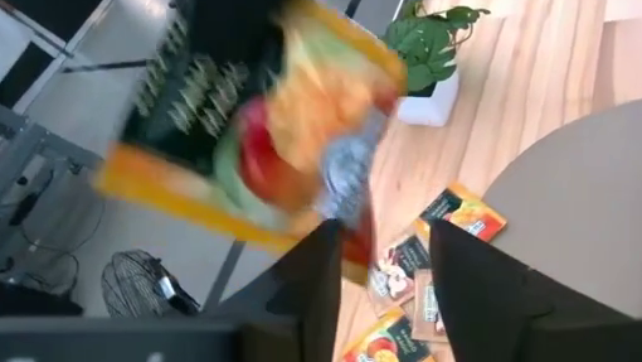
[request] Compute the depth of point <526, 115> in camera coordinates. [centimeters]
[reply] approximately 42.5 cm
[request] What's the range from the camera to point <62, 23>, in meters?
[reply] approximately 4.130 m
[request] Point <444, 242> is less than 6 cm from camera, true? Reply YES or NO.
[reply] NO
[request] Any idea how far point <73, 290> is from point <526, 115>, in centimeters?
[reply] approximately 244.3 cm
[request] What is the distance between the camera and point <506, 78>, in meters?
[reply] approximately 0.461 m
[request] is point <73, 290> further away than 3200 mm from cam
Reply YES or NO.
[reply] NO
